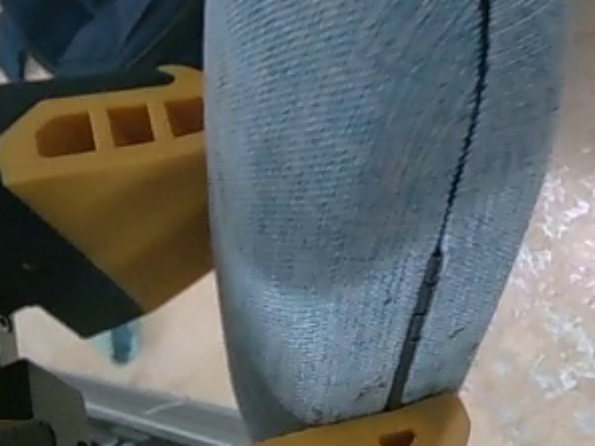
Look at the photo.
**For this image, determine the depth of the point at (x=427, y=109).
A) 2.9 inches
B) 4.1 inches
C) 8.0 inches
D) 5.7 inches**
A

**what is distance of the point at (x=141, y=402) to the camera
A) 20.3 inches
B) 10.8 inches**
A

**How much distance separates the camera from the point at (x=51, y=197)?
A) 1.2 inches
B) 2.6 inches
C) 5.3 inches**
C

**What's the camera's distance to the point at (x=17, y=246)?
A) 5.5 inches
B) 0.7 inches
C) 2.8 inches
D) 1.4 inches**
A

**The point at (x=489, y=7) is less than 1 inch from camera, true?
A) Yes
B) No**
B

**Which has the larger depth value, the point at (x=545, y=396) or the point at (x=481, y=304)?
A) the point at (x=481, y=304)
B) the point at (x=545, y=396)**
B

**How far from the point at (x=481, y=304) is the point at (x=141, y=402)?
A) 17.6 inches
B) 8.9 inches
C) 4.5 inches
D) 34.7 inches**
A

